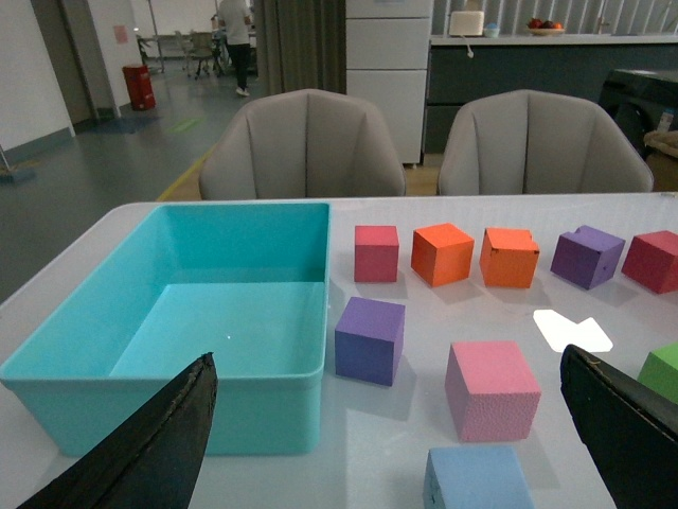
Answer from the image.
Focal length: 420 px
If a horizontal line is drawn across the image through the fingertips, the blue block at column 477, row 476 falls below it.
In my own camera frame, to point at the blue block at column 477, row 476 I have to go down.
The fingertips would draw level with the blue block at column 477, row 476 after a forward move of 8.9cm.
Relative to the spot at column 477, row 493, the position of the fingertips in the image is higher.
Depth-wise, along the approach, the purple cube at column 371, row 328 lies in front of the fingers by 23.7cm.
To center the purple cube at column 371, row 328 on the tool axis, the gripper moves 2.2cm to the right and 18.6cm down.
